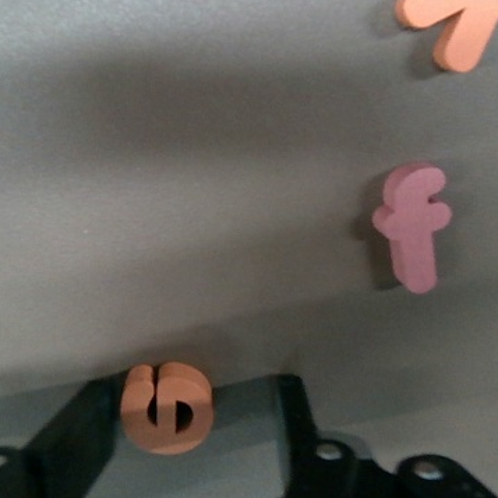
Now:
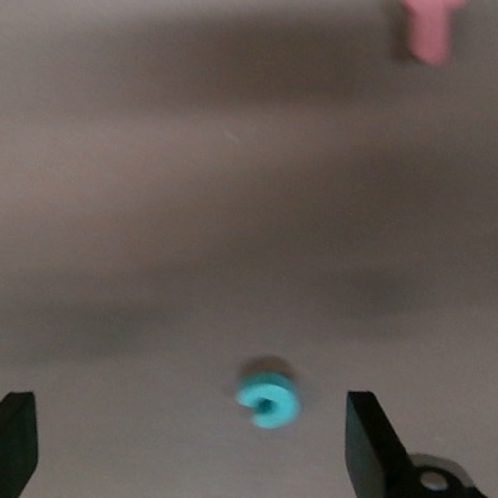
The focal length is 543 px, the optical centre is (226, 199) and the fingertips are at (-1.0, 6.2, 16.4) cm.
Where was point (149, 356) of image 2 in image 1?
out of view
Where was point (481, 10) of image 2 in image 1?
[469, 226]
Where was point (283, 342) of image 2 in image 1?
out of view
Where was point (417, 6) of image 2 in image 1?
[397, 234]
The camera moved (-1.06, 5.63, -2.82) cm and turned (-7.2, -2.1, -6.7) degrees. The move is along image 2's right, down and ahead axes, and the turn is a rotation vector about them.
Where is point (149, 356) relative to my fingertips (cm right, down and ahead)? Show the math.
In image 1: out of view, so can't triangulate
Depth ≈ 22.6 cm
Right of the camera = (x - centre x) × depth / focal length = (149 - 226) × 22.6 / 543 = -3.2 cm
Down from the camera = (y - centre y) × depth / focal length = (356 - 199) × 22.6 / 543 = 6.5 cm
Offset = (right, down, depth) - fingertips = (-3.2, 6.5, 22.6) - (-1.0, 6.2, 16.4) = (-2.2, 0.3, 6.2) cm
Between the fingers? no
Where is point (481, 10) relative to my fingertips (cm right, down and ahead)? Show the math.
In image 1: (469, 226)
Lens distortion: small
Corrected for the turn = (469, 226) rotated by (7.2, 2.1, 6.7) degrees = (492, 188)
Parallax in y = 188 - 10 = 178 px
Pixels from centre = 188 - 199 = -11 px
Depth = (focal length × move down - pixels from centre × move ahead) / parallax = (543 × 5.63 - (-11) × (-2.82)) / 178 = (3057.09 - 31.02) / 178 = 3026.07 / 178 = 17.0 cm
Right of the camera = (x - centre x) × depth / focal length = (481 - 226) × 17.0 / 543 = 8.0 cm
Down from the camera = (y - centre y) × depth / focal length = (10 - 199) × 17.0 / 543 = -5.9 cm
Offset = (right, down, depth) - fingertips = (8.0, -5.9, 17.0) - (-1.0, 6.2, 16.4) = (9.0, -12.1, 0.6) cm
Between the fingers? no
